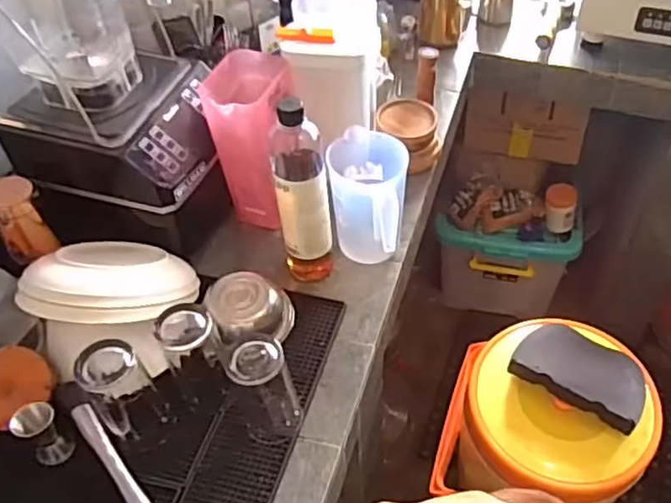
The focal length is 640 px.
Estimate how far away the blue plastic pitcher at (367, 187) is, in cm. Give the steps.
Edges: (371, 130), (356, 264)
Actual span ~ 19.4 cm
Apparent span = sqrt((371 - 356)**2 + (264 - 130)**2) = 135 px
Depth = focal length * actual span / apparent span = 640 * 19.4 / 135 = 92.0 cm
